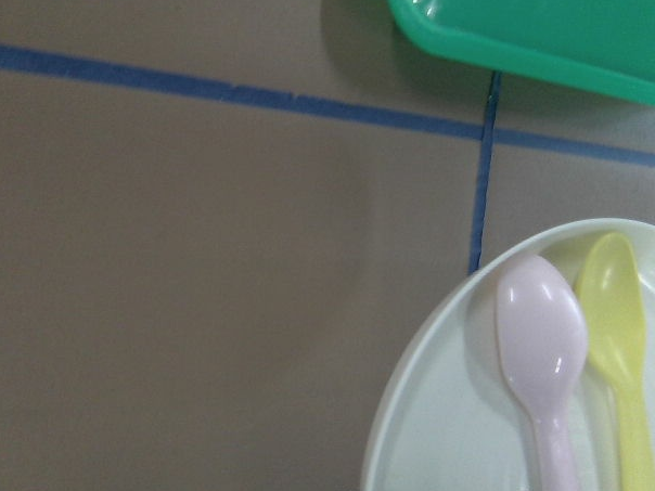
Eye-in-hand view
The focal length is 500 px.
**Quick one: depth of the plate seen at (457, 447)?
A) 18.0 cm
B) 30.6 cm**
A

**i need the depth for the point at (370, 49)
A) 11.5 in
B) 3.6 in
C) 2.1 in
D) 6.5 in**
A

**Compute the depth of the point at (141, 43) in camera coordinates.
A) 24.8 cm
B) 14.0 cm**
A

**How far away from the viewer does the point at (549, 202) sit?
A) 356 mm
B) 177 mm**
A

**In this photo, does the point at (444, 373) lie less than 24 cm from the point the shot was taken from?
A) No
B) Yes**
B

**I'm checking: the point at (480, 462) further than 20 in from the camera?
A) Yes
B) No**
B

